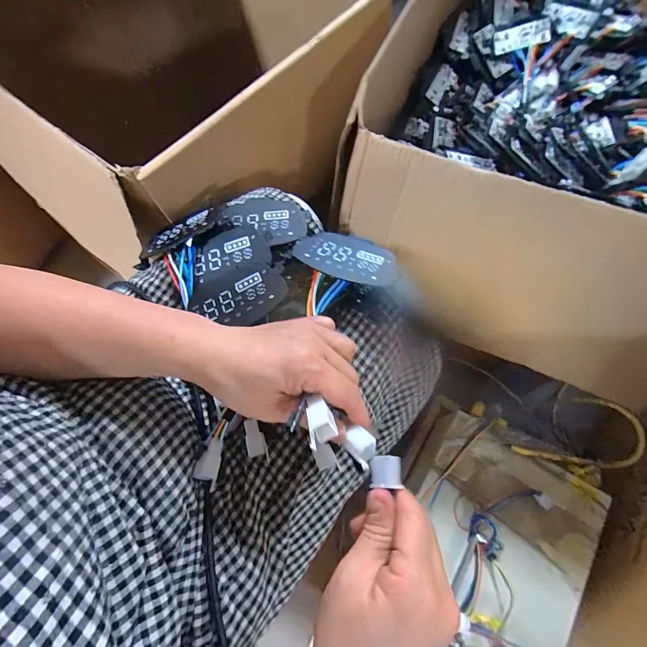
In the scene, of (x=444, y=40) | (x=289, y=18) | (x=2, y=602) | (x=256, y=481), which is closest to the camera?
(x=2, y=602)

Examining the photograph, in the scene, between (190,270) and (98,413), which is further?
(190,270)

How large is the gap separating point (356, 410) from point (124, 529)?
0.555ft

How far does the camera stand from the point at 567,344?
1.389ft

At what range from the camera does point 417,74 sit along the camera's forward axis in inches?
26.20

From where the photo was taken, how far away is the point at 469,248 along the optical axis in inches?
16.41

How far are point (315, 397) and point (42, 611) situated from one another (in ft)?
0.528

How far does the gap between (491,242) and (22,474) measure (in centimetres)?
44.6

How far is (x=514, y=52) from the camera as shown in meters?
0.603

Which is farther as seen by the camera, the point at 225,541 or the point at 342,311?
the point at 342,311

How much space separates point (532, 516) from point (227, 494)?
0.415m

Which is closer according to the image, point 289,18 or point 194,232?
point 194,232

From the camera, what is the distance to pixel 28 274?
25.8 cm

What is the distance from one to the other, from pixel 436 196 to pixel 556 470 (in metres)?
0.405

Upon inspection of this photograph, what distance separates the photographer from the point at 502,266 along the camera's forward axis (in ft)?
1.361

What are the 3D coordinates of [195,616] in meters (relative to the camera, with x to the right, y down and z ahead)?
(-0.096, 0.219, 0.263)

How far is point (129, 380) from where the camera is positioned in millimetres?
283

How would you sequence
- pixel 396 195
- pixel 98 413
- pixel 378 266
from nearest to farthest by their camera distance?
pixel 98 413 < pixel 378 266 < pixel 396 195

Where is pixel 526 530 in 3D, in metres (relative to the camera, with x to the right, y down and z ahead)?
(0.267, 0.273, 0.463)

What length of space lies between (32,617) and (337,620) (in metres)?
0.139

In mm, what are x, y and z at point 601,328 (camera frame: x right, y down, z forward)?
(317, 5, 400)

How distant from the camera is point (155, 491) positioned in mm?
257

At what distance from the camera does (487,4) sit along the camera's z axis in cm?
60.3
